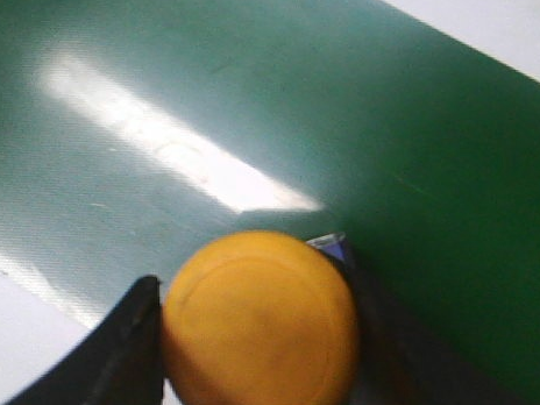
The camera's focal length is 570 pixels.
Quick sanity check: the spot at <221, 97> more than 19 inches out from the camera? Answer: no
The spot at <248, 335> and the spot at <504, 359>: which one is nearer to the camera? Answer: the spot at <248, 335>
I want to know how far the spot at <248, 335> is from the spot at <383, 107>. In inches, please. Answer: 4.7 inches
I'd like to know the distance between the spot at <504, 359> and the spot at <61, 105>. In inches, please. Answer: 6.8 inches
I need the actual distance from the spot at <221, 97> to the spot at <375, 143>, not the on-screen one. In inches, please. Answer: 2.2 inches
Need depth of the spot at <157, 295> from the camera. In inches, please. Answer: 4.1 inches
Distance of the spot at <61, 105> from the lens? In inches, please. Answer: 7.9 inches
